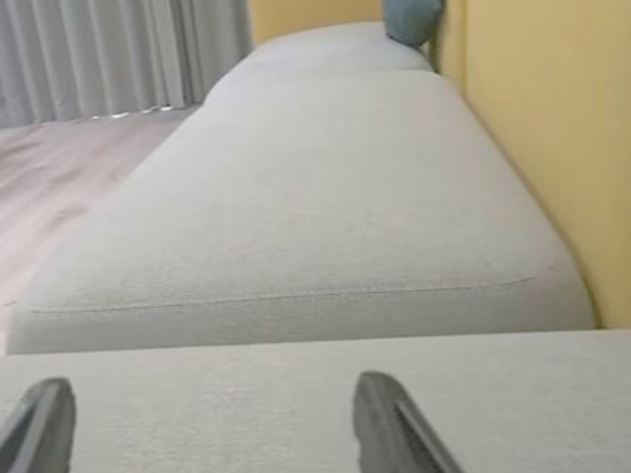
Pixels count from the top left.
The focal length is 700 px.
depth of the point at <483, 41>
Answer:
1.323 m, roughly.
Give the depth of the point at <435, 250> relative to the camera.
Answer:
Somewhere near 0.655 m.
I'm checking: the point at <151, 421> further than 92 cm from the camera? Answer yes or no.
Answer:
No.
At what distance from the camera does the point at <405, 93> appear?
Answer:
1.326 m from the camera.
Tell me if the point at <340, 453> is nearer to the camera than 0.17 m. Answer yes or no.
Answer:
No.
